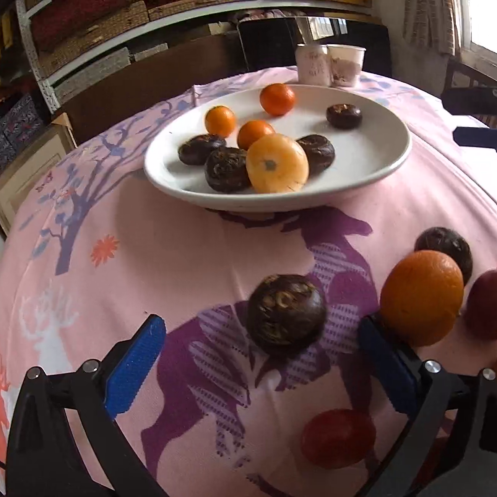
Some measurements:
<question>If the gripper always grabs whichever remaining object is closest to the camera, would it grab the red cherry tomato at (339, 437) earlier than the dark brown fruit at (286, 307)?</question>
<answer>yes</answer>
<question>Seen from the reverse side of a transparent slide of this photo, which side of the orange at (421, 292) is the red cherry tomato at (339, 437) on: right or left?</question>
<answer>right</answer>
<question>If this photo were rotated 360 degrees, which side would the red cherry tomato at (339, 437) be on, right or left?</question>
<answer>right</answer>
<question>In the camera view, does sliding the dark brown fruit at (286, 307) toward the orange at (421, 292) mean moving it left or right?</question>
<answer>right</answer>
